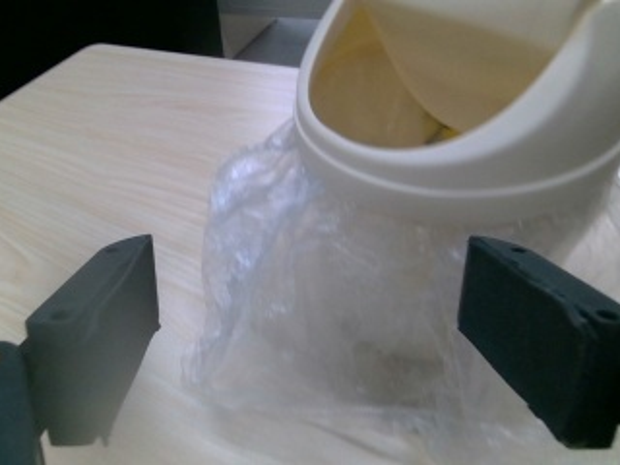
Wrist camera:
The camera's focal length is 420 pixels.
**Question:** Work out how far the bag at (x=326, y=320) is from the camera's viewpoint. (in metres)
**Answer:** Close to 0.206 m.

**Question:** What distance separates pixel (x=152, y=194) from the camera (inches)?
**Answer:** That's 14.4 in.

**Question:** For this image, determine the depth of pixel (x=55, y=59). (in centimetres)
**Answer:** Estimated at 93.1 cm.

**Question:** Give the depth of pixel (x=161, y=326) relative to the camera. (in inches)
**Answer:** Its depth is about 10.9 in.

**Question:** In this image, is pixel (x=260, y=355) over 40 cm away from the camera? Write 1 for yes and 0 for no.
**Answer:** 0

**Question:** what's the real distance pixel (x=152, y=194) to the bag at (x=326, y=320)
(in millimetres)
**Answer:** Roughly 232 mm.

